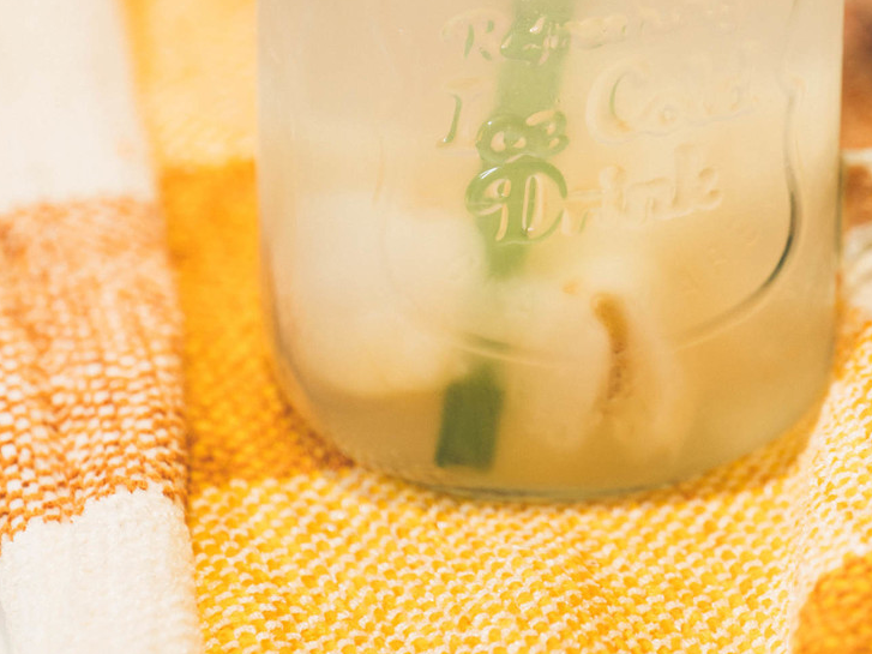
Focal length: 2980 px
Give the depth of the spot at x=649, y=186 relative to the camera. Approx. 38.0 centimetres
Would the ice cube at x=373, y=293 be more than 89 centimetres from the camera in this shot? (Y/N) N
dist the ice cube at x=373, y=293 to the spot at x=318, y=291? Approx. 1.0 centimetres
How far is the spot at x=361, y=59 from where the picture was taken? Approx. 38.0 centimetres
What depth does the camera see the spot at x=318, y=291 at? Approx. 39.4 centimetres
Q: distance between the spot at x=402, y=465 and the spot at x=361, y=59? Approx. 5.7 centimetres
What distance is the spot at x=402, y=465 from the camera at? Approx. 39.5 centimetres
